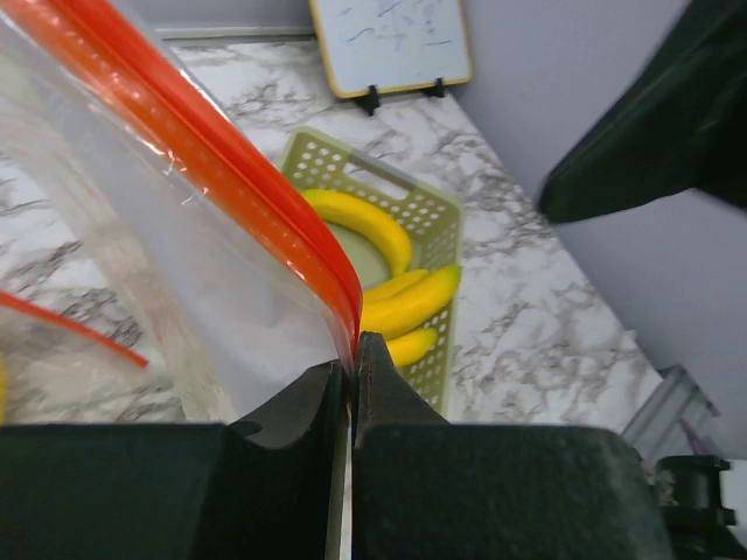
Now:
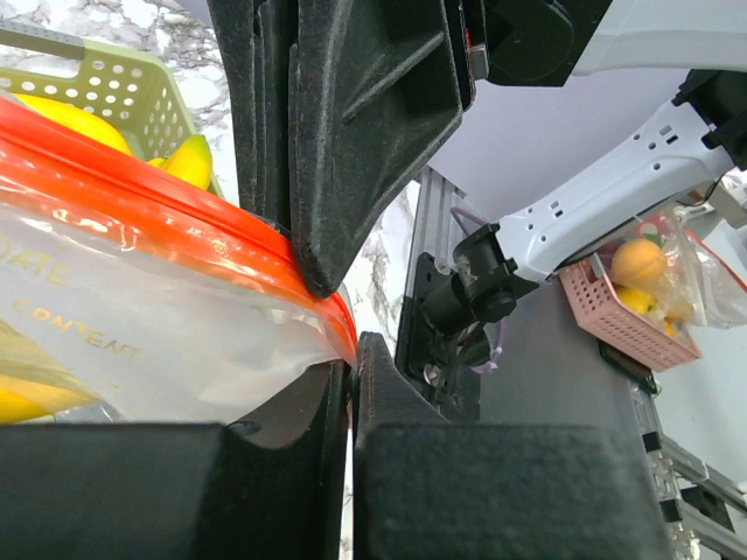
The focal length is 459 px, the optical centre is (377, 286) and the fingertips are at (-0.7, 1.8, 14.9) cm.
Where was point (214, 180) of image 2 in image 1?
[455, 299]
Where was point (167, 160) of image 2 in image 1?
[429, 274]
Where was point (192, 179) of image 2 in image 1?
[436, 294]
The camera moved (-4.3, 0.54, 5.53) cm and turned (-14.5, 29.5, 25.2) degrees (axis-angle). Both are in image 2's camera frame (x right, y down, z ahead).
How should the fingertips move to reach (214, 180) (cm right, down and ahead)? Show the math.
Match in image 1: (455, 299)
Lens distortion: small, but there's too little parallax to triangulate reliably
Estimated depth ≈ 36.3 cm
Right of the camera = (x - centre x) · depth / focal length = (214 - 377) · 36.3 / 459 = -12.9 cm
Down from the camera = (y - centre y) · depth / focal length = (180 - 286) · 36.3 / 459 = -8.4 cm
From the fingertips = (right, down, depth) - fingertips = (-12.9, -8.4, 36.3) - (-0.7, 1.8, 14.9) = (-12.2, -10.2, 21.4) cm
Would closing now pinch that exact spot? no
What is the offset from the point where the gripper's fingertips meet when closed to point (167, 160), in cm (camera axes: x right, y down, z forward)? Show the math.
Match in image 1: (429, 274)
Lens distortion: small, but there's too little parallax to triangulate reliably
Estimated depth ≈ 32.4 cm
Right of the camera ≈ -15.0 cm
Down from the camera ≈ -9.0 cm
From the fingertips = (right, down, depth) - fingertips = (-15.0, -9.0, 32.4) - (-0.7, 1.8, 14.9) = (-14.3, -10.8, 17.5) cm
Would closing now pinch that exact spot? no
